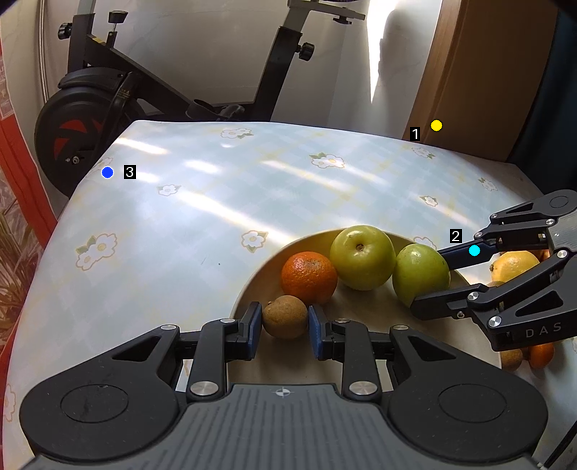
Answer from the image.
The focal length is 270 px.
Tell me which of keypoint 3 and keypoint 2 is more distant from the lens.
keypoint 3
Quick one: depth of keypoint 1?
about 43.4 centimetres
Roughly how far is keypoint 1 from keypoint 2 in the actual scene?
about 39.2 centimetres
